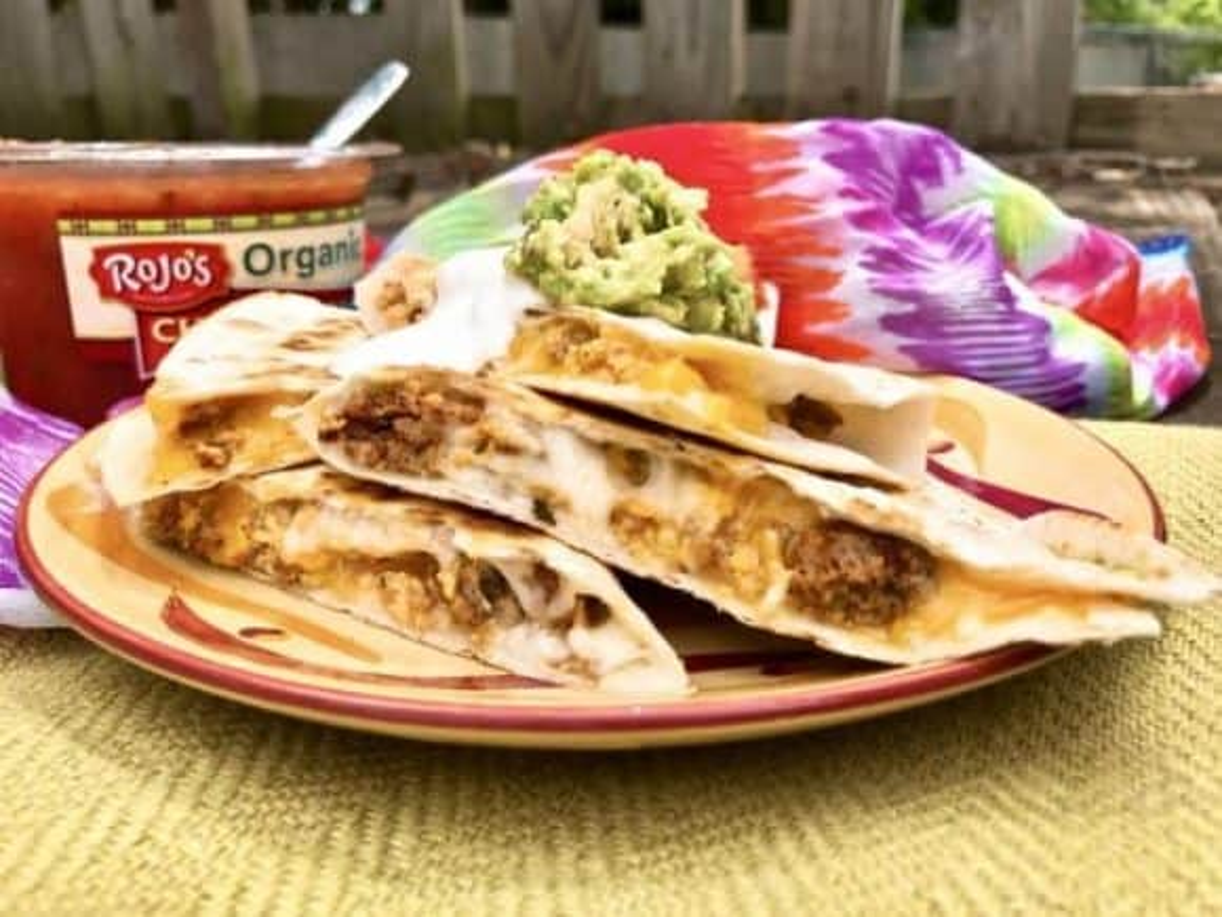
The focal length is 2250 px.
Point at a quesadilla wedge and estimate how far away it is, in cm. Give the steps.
Position in the image: (647, 367)
Opposite edges: (357, 296), (925, 439)
Span in pixels = √((925 − 357)² + (439 − 296)²) = 586 px
True span ≈ 11.8 cm
Depth = focal length × true span ÷ span in pixels = 2250 × 11.8 ÷ 586 = 45.3 cm
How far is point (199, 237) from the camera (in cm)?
57.1
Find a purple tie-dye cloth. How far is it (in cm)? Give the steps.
Position in the image: (909, 258)
Opposite edges: (422, 213), (1206, 340)
Span in pixels = √((1206 − 422)² + (340 − 213)²) = 794 px
True span ≈ 26.8 cm
Depth = focal length × true span ÷ span in pixels = 2250 × 26.8 ÷ 794 = 75.9 cm
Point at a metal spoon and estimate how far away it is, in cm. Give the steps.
Position in the image: (361, 106)
Opposite edges: (310, 148), (405, 64)
Span in pixels = √((405 − 310)² + (148 − 64)²) = 127 px
True span ≈ 3.8 cm
Depth = focal length × true span ÷ span in pixels = 2250 × 3.8 ÷ 127 = 67.3 cm
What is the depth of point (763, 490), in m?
0.433
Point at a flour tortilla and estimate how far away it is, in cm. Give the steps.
Position in the image: (426, 576)
Opposite edges: (148, 504), (679, 660)
Span in pixels = √((679 − 148)² + (660 − 504)²) = 553 px
True span ≈ 11.0 cm
Depth = focal length × true span ÷ span in pixels = 2250 × 11.0 ÷ 553 = 44.8 cm
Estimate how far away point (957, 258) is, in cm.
75.7
